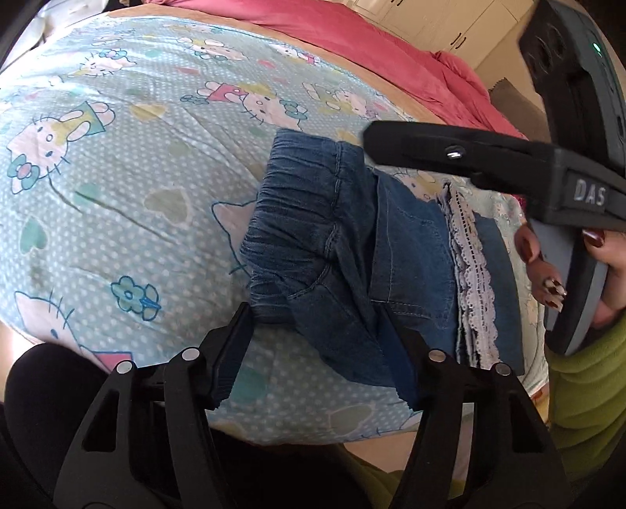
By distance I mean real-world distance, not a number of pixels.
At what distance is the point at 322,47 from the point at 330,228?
694 millimetres

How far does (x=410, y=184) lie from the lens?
0.264 meters

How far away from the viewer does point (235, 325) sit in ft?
0.300

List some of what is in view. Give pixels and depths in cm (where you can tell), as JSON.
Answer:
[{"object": "green sleeve", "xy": [587, 371]}, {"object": "cartoon-cat bedsheet", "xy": [117, 176], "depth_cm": 11.1}]

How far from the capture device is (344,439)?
126 millimetres

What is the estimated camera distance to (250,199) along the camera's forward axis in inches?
5.99

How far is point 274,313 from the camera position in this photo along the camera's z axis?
0.109m

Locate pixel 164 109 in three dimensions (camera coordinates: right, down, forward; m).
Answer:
(-0.129, -0.122, 0.154)

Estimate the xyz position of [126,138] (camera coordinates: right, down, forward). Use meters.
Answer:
(-0.137, -0.083, 0.124)

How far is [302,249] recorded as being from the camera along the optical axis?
0.101 metres

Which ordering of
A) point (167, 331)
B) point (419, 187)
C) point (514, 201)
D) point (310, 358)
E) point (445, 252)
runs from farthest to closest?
point (514, 201) > point (419, 187) > point (445, 252) > point (310, 358) > point (167, 331)

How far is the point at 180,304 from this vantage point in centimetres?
10.4

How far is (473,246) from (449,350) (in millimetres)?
108

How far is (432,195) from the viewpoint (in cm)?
27.8

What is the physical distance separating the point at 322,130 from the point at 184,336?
23.5cm

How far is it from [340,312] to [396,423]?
0.120m

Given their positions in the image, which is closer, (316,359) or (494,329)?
(316,359)

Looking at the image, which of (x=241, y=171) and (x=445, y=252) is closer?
(x=241, y=171)
